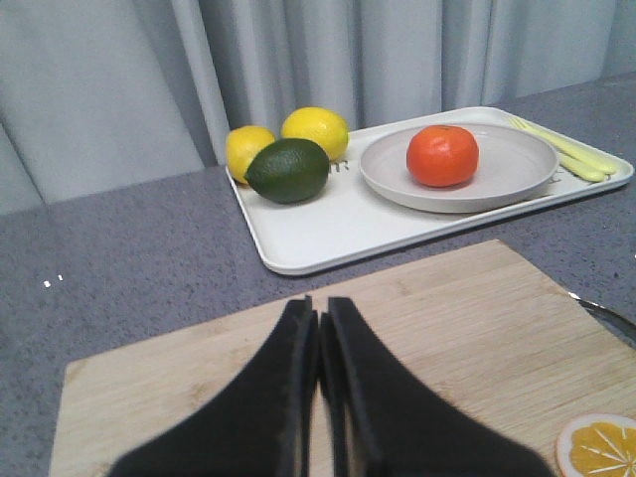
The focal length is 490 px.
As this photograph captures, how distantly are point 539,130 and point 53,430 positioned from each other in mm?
566

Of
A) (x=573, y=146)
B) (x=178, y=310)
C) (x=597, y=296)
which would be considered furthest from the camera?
(x=573, y=146)

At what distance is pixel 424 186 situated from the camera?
51.2 cm

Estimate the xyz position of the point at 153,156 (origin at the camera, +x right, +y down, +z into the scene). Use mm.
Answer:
(-202, -73, 598)

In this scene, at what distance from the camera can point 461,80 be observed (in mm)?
712

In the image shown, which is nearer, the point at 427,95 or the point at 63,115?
the point at 63,115

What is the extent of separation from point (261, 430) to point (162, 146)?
57.3 cm

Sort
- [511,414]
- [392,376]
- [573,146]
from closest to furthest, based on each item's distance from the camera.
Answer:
[392,376] → [511,414] → [573,146]

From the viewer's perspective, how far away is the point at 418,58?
0.67 meters

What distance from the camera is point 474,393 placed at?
0.27 meters

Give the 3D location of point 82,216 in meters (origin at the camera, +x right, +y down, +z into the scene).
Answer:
(-0.262, 0.000, 0.544)

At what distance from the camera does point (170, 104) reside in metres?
0.58

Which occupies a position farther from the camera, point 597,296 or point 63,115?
point 63,115

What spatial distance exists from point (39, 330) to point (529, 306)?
359 mm

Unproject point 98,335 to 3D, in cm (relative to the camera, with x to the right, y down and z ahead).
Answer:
(-16.4, 8.9, 36.6)

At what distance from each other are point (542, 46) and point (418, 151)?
408 mm

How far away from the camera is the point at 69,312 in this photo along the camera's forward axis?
395 millimetres

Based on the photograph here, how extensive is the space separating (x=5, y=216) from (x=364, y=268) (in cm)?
43.2

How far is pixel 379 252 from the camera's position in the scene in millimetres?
411

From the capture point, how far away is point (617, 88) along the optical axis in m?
0.74

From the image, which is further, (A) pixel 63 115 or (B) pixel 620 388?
(A) pixel 63 115

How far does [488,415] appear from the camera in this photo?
0.837 ft

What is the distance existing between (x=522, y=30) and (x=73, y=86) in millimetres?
608
